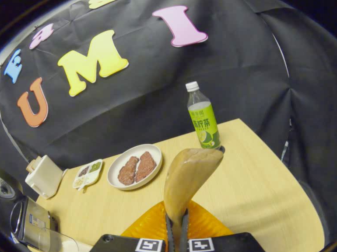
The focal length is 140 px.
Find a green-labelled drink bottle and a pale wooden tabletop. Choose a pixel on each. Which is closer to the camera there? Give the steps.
Green-labelled drink bottle: pixel (203, 116), depth ~ 31.1 cm
Pale wooden tabletop: pixel (252, 190), depth ~ 23.3 cm
Depths: 23.3 < 31.1
Closer: pale wooden tabletop
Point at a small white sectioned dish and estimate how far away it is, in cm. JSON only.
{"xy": [88, 172], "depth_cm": 50.3}
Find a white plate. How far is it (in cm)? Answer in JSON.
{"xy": [134, 166], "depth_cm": 43.8}
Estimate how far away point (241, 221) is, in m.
0.188
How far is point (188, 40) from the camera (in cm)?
41.7
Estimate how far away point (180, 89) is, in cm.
54.1
